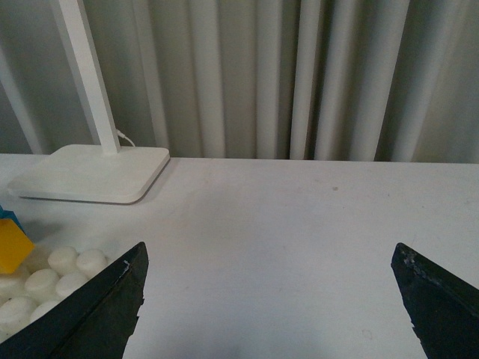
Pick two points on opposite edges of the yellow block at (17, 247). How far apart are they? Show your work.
Actual size ≈ 3.6 cm
Opposite edges: (17, 225), (17, 268)
Size in pixels = 268 − 225 = 43 px
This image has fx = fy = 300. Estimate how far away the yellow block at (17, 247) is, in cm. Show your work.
Distance = focal length × actual size ÷ size in pixels = 300 × 3.6 ÷ 43 = 25.1 cm
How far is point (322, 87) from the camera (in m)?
0.497
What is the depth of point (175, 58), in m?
0.504
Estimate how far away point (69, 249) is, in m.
0.304
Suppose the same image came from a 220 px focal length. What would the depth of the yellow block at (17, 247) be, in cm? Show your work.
Distance = focal length × actual size ÷ size in pixels = 220 × 3.6 ÷ 43 = 18.4 cm
